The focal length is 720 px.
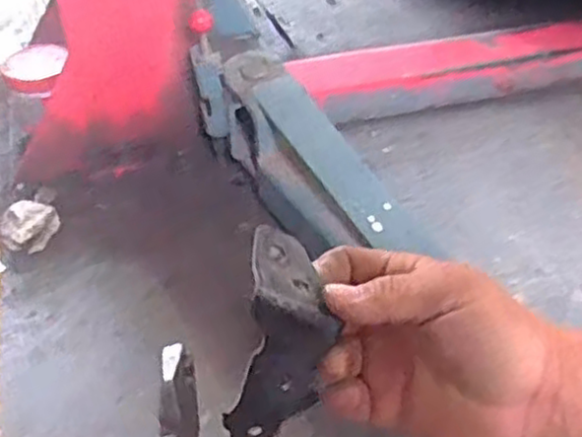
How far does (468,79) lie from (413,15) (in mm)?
273

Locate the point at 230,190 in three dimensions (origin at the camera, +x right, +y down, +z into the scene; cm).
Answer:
(-9.3, -4.3, 111.4)

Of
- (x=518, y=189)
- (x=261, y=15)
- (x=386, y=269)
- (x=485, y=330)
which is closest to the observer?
(x=485, y=330)

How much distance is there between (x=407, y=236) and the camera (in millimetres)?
881

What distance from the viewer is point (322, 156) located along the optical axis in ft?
3.054

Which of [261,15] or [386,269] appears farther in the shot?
[261,15]

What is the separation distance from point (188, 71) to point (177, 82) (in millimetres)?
27

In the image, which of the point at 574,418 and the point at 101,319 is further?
the point at 101,319

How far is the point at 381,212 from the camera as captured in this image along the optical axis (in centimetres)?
88.9

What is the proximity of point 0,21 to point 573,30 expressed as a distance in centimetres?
117.7

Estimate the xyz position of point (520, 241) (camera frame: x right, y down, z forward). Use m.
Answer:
(0.329, 0.032, 1.023)

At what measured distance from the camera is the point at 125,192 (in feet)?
3.602

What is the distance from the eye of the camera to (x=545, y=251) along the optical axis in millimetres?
1014

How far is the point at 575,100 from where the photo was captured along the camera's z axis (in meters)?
1.295

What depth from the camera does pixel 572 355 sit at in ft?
1.079

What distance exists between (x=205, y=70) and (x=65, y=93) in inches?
8.15

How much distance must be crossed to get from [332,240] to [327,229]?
17mm

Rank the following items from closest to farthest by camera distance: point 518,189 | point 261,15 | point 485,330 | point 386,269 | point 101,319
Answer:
point 485,330 → point 386,269 → point 101,319 → point 518,189 → point 261,15

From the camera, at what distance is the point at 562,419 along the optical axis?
327 mm

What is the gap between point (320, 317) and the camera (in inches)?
12.93

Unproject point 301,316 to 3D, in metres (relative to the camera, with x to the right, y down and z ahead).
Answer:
(0.005, 0.043, 0.322)

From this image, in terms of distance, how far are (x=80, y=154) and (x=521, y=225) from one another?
656 mm

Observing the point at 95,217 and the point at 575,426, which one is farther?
the point at 95,217
